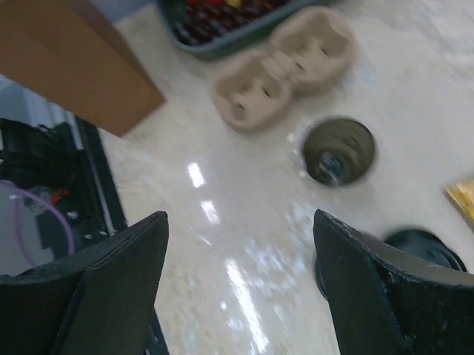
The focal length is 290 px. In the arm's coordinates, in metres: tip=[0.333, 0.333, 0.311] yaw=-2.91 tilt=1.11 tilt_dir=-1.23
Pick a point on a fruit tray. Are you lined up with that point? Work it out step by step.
Fruit tray: at (235, 40)
Spot straight below the gripper: (282, 236)
Error right in the image ≈ -0.063 m
Error up in the image ≈ 0.306 m
Image right, in the arm's axes = (cos(yaw), sin(yaw)) = (cos(-2.91), sin(-2.91)) = (-0.973, -0.230)
Image up, in the arm's axes = (-sin(yaw), cos(yaw)) = (0.230, -0.973)
Move = error right × image right + error up × image up = -0.063 × (-0.973, -0.230) + 0.306 × (0.230, -0.973) = (0.132, -0.283) m
Goal = tip + move = (0.333, 0.333) + (0.132, -0.283) = (0.465, 0.050) m
Length of the move = √(0.132² + (-0.283)²) = 0.312 m
Lined up (within 0.02 m)? 0.312 ≥ 0.02, so no
